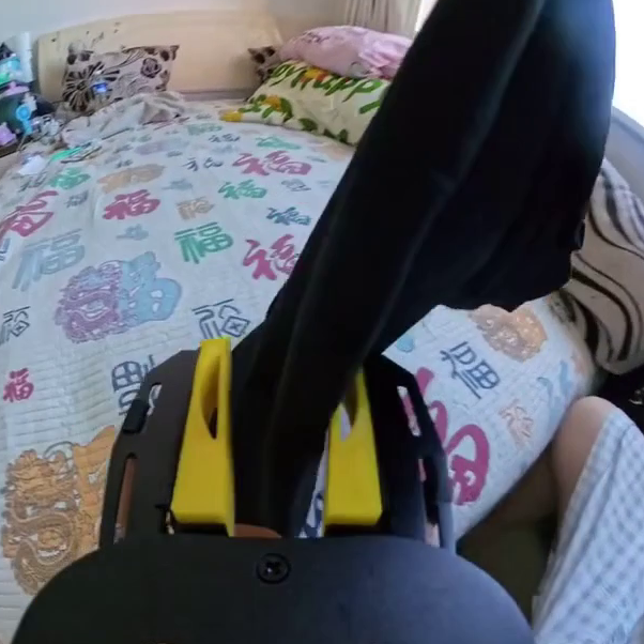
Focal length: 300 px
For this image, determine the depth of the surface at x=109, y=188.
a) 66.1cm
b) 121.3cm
a)
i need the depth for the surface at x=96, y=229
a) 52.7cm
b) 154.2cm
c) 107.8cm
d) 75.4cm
a)
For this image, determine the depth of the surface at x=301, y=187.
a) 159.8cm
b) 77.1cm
b)
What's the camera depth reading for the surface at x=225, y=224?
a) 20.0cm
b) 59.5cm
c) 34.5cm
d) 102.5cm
b)
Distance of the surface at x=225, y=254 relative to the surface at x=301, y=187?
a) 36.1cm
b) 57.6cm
a)
